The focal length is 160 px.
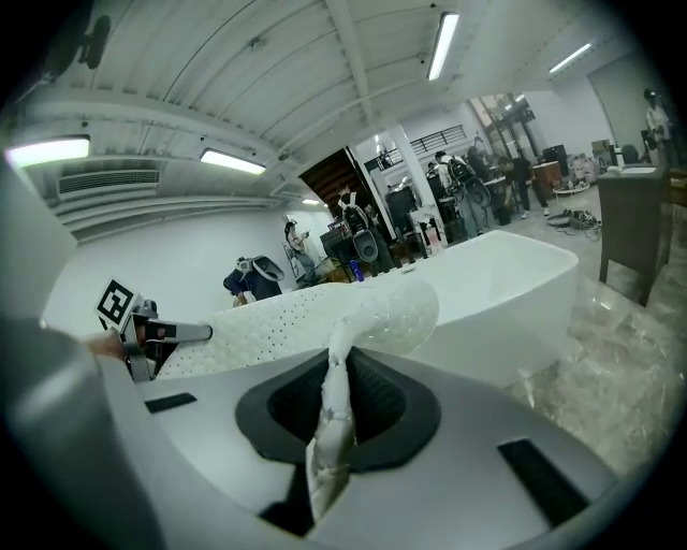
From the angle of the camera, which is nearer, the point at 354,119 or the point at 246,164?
the point at 246,164

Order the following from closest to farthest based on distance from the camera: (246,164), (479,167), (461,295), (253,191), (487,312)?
(487,312) → (461,295) → (246,164) → (479,167) → (253,191)

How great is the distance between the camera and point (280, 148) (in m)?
2.139

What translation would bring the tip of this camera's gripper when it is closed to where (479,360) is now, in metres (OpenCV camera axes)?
(0.521, 0.293, 0.368)

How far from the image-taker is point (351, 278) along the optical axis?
10.812 feet

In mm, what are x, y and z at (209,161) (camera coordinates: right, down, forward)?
(-1623, -1303, 1380)

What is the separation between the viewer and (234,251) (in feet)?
9.107

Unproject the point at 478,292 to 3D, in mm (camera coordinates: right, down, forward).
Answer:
(513, 86, 527)

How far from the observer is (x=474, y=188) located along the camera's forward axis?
1.838 meters

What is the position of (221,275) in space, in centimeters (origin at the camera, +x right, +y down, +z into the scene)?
(-211.6, 8.2, 237.9)

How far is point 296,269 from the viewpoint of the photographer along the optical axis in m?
4.290

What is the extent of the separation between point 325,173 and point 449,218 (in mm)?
2976

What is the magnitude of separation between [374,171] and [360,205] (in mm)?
2425

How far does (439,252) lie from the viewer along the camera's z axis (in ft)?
3.316

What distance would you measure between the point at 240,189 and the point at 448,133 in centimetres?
741.9

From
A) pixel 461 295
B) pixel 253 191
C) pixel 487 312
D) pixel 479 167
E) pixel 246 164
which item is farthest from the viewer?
pixel 253 191

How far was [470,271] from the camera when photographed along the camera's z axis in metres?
0.729

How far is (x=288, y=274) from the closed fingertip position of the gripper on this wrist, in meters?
4.168

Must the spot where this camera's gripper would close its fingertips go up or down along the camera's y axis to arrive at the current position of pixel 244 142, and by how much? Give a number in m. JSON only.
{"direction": "up", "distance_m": 1.742}

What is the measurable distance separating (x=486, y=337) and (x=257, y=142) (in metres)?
2.984

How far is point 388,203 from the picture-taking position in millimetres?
3229

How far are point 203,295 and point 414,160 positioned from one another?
4243 mm

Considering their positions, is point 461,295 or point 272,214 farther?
point 272,214

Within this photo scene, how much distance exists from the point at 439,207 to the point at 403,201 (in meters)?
0.736

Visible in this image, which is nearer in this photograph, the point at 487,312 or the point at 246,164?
the point at 487,312

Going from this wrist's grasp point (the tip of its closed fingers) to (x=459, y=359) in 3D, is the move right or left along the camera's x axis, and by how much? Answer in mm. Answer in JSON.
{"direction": "right", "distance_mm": 437}

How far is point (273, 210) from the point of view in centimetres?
434.9
